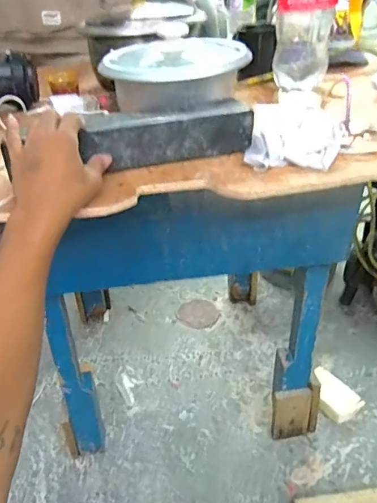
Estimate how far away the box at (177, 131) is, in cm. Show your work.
Edges: (79, 144), (253, 125)
Actual span ≈ 22.6 cm
Span in pixels = √((253 - 79)² + (144 - 125)²) = 175 px
Focal length ≈ 440 px
Depth = focal length · actual span / span in pixels = 440 · 22.6 / 175 = 56.8 cm
